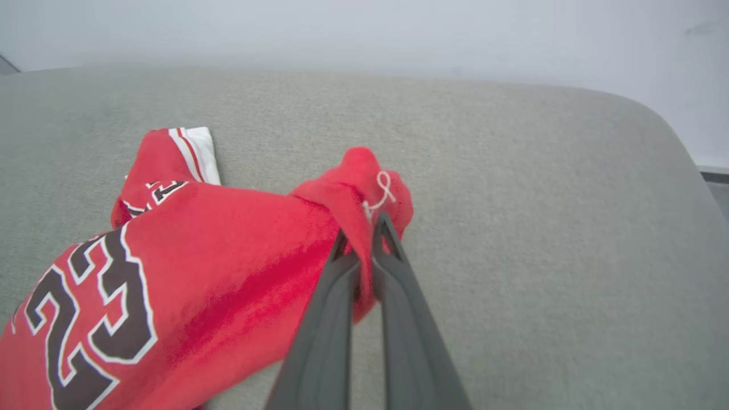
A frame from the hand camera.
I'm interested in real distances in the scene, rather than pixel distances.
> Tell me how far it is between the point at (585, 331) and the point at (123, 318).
28.8 cm.
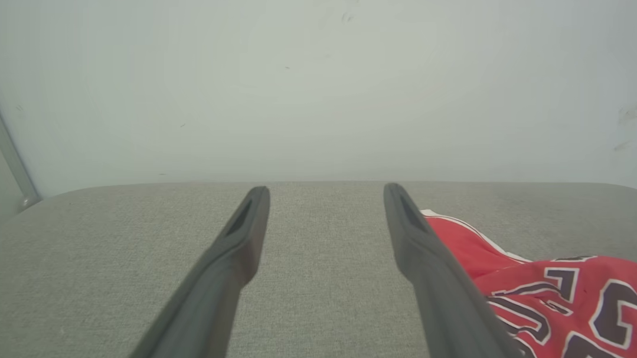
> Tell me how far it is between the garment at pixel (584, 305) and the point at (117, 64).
70.2 cm.
